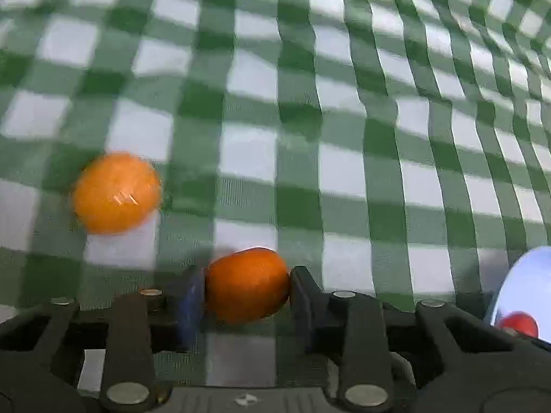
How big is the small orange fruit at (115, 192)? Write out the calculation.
Real size ~ 3.5 cm
Edge pixels: (98, 158), (132, 227)
Apparent size = sqrt((132 - 98)**2 + (227 - 158)**2) = 77 px
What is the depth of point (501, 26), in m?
0.43
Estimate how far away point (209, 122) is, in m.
0.23
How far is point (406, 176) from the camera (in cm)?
26.2
